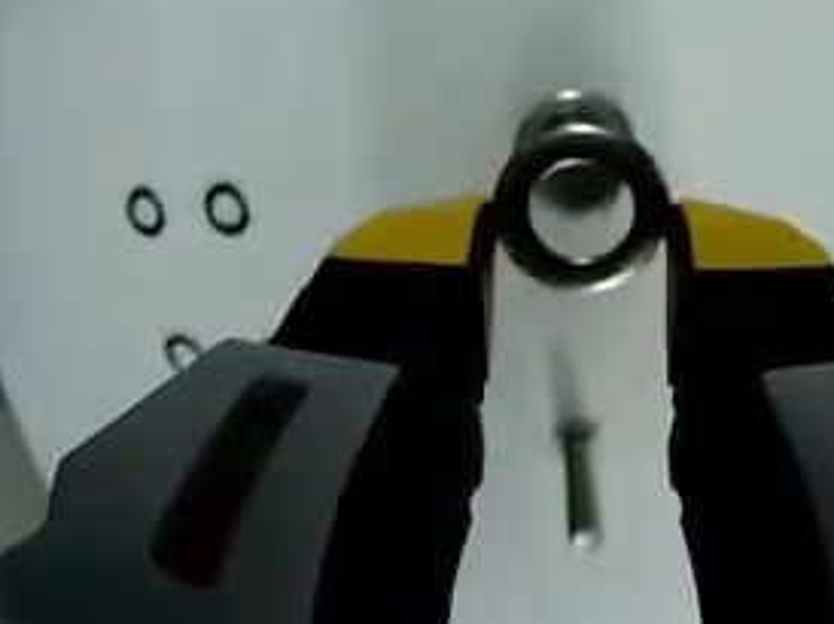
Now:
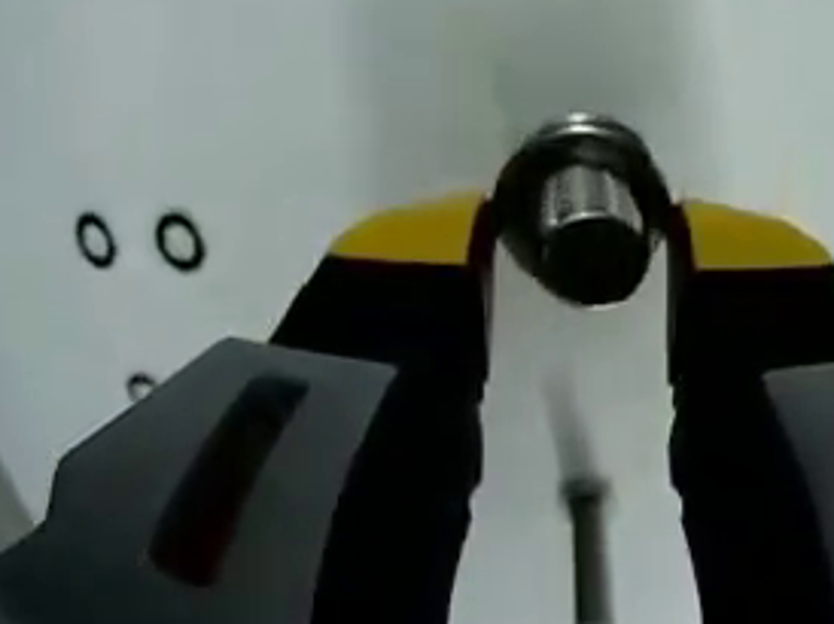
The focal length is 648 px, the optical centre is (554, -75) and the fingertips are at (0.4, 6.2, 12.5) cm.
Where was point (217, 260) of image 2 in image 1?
[259, 225]
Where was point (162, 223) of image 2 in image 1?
[211, 193]
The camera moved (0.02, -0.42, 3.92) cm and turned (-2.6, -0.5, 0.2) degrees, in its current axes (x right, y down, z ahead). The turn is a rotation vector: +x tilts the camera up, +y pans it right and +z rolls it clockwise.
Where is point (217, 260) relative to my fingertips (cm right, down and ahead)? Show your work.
Match in image 1: (259, 225)
Lens distortion: too large to triangulate
Depth ≈ 14.8 cm
Right of the camera ≈ -9.6 cm
Down from the camera ≈ 9.5 cm
Offset = (right, down, depth) - fingertips = (-9.6, 9.5, 14.8) - (0.4, 6.2, 12.5) = (-10.0, 3.3, 2.3) cm
Is that point where the fingertips would close? no
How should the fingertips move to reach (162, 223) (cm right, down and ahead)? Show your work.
Match in image 1: (211, 193)
Lens distortion: too large to triangulate
Depth ≈ 15.0 cm
Right of the camera ≈ -11.5 cm
Down from the camera ≈ 8.8 cm
Offset = (right, down, depth) - fingertips = (-11.5, 8.8, 15.0) - (0.4, 6.2, 12.5) = (-11.9, 2.6, 2.5) cm
Is that point where the fingertips would close? no
